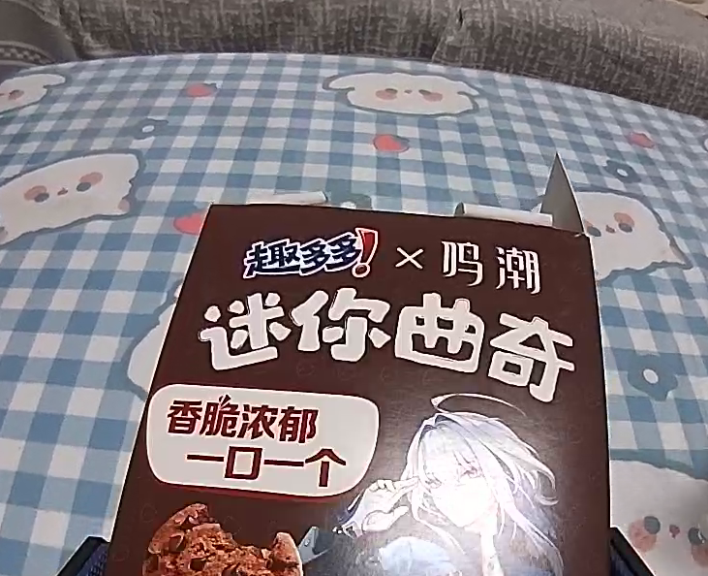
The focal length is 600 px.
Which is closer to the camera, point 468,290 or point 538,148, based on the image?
point 468,290

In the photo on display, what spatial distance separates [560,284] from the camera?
124 mm

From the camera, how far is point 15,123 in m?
0.401

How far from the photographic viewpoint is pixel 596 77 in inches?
35.05

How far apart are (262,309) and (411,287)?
31 mm

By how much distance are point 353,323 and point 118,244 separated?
0.229 m

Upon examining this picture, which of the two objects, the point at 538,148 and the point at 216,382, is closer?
the point at 216,382

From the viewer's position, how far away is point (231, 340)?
4.56 inches

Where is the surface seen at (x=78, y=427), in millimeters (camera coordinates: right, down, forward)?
(-116, 55, 226)

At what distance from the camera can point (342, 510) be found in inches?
3.70

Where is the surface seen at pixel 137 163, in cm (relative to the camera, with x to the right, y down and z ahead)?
(-13.8, -8.4, 36.2)

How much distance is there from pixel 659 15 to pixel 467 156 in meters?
0.900

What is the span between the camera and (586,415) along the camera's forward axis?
105mm

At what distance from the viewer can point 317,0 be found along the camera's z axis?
83.4cm

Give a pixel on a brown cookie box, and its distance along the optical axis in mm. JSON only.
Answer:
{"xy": [375, 525], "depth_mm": 92}

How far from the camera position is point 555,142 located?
0.423 m

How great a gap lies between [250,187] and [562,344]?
26.4 cm

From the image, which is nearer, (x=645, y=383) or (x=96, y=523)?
(x=96, y=523)
